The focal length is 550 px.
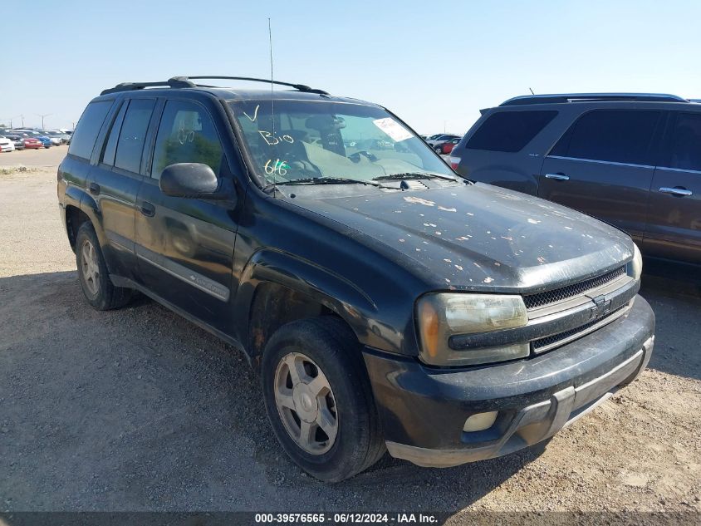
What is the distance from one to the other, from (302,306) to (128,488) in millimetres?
1156

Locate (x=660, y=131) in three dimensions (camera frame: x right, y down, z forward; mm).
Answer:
(2879, -1218, 5127)

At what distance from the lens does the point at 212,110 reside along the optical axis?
128 inches

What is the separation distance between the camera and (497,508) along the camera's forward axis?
246 cm

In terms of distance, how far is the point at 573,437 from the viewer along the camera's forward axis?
3.00 metres

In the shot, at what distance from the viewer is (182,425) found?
10.0 ft

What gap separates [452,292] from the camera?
6.96ft

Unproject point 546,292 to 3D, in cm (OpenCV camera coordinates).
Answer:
(82, 13, 232)

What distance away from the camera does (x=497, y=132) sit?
6.13 meters

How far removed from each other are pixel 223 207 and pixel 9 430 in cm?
168

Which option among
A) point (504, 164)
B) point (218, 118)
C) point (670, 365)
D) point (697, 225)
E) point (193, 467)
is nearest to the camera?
point (193, 467)

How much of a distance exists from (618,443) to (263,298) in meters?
2.03

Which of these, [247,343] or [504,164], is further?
[504,164]

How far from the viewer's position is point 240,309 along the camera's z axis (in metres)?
2.91

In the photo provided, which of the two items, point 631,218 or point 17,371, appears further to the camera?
point 631,218

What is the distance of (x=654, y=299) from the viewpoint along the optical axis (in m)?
5.26

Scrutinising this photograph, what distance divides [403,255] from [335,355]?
500 millimetres

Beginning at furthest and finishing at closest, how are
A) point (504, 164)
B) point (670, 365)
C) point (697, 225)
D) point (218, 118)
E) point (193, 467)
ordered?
point (504, 164)
point (697, 225)
point (670, 365)
point (218, 118)
point (193, 467)

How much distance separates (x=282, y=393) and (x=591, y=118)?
4.45 meters

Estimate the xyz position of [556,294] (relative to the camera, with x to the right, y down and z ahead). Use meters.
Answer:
(0.89, 0.14, 2.37)

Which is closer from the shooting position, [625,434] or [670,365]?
[625,434]

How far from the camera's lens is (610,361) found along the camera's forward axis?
7.91 feet

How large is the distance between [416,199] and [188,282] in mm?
1441
